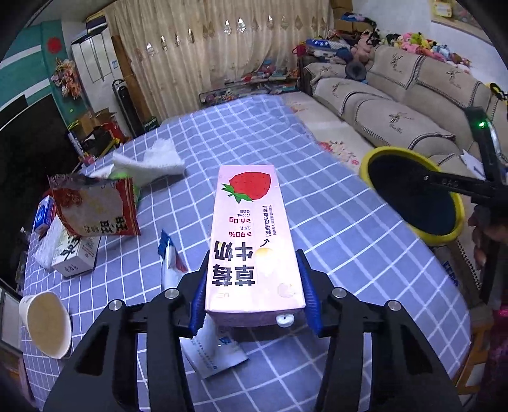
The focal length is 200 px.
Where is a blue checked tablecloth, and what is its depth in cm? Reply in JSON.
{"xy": [333, 222], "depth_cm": 17.2}
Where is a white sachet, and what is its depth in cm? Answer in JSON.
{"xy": [213, 352], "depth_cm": 9.8}
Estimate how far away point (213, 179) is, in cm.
23.4
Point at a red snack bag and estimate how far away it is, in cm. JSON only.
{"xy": [95, 209], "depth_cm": 15.2}
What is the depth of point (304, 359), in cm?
10.0
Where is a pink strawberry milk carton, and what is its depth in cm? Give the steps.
Pixel: (252, 241)
Opposite edges: (209, 245), (293, 245)
Apparent size = 293 − 209 = 84 px
True size ≈ 4.7 cm
Depth = focal length × true size ÷ apparent size = 200 × 4.7 ÷ 84 = 11.2 cm
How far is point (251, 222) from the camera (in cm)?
11.9
